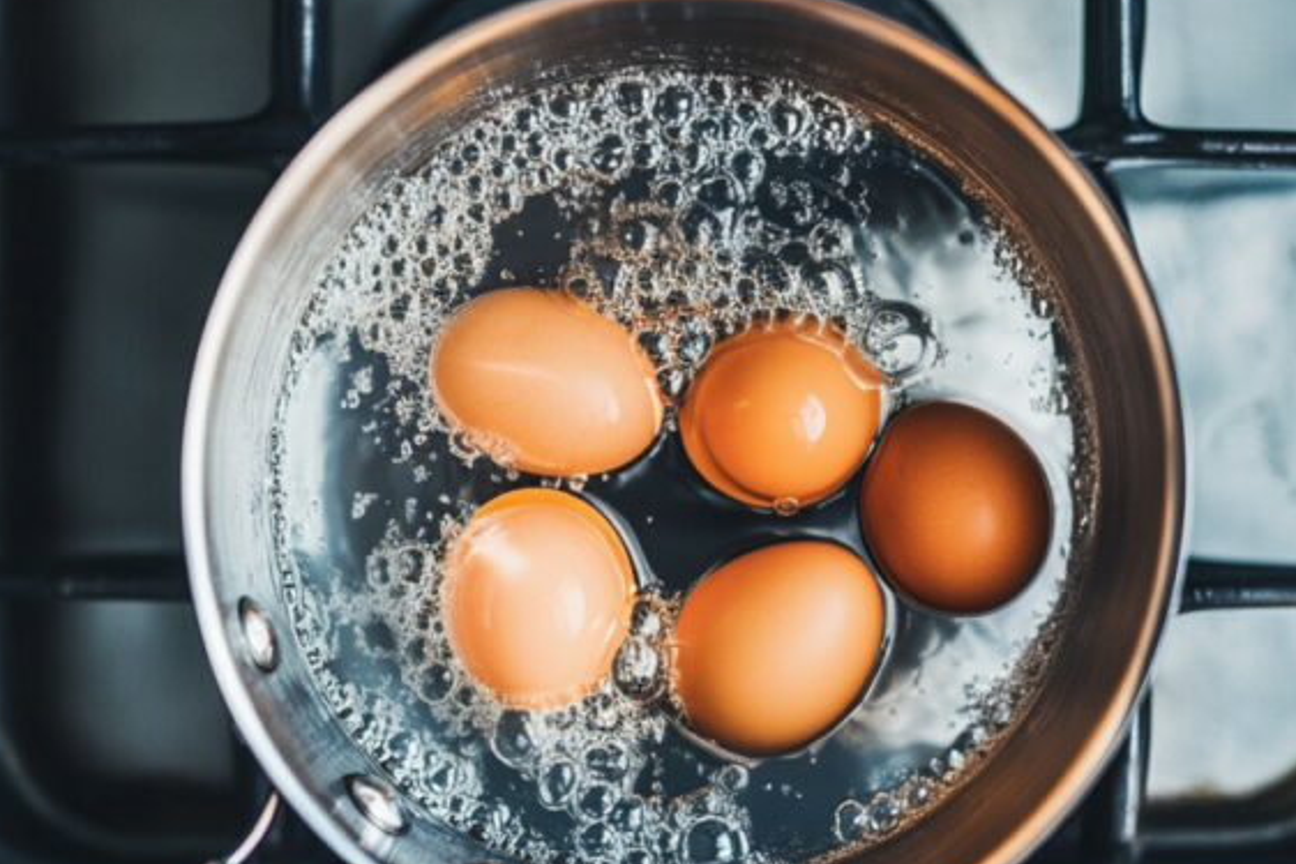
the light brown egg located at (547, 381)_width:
4.1 cm
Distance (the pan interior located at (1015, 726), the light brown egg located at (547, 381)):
14.0 cm
